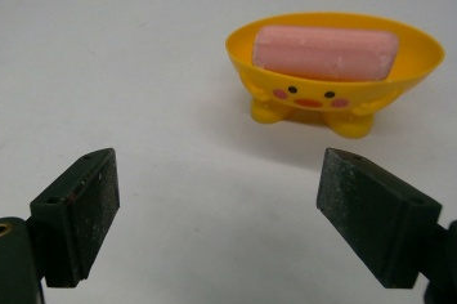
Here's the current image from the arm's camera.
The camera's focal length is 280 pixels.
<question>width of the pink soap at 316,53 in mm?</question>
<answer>28 mm</answer>
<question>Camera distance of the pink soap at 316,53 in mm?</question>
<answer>157 mm</answer>
